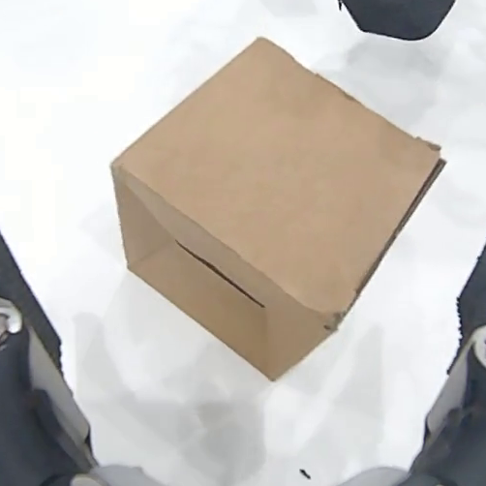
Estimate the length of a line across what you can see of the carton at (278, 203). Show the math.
True size ≈ 8.0 cm
Endpoints: (167, 115), (371, 277)
Size in pixels = √((371 - 167)² + (277 - 115)²) = 260 px
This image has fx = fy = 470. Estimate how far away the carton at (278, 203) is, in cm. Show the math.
Distance from the camera = focal length × true size / size in pixels = 470 × 8.0 / 260 = 14.5 cm
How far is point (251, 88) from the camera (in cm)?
16.0
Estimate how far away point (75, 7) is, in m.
0.279
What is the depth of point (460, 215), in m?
0.253
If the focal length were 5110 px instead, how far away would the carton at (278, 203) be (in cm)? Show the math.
Distance from the camera = focal length × true size / size in pixels = 5110 × 8.0 / 260 = 157.2 cm
